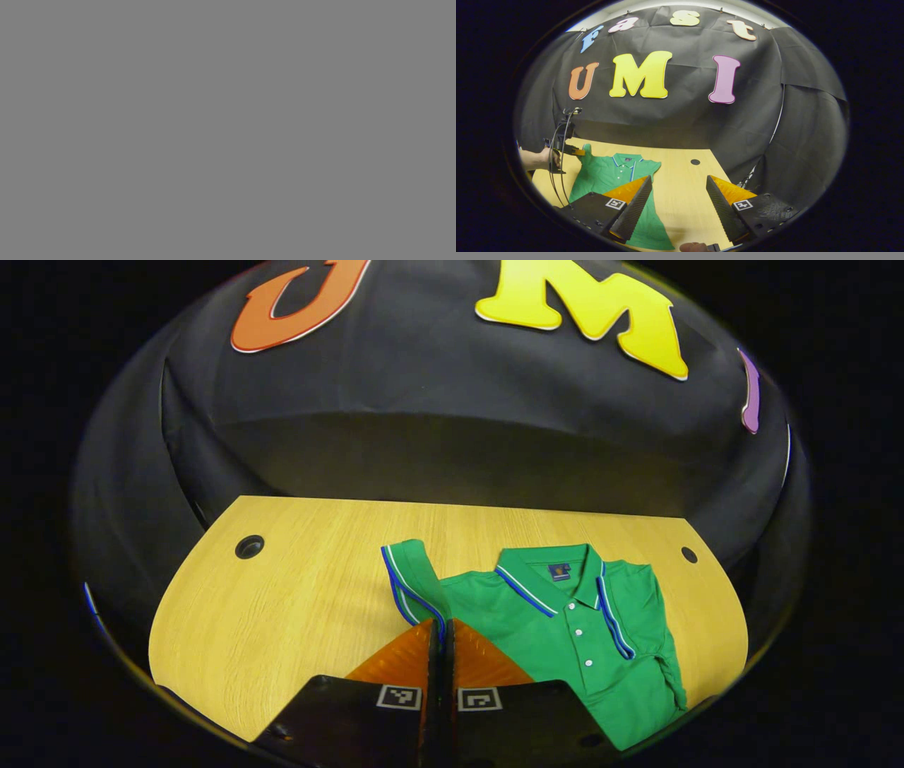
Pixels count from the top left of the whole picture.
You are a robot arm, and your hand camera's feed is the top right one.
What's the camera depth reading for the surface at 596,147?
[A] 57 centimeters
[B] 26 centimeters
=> A
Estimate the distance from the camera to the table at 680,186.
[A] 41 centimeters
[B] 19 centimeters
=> A
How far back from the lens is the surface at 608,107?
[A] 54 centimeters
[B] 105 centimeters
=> A
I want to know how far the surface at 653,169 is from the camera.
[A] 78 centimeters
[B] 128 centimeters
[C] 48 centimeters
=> C
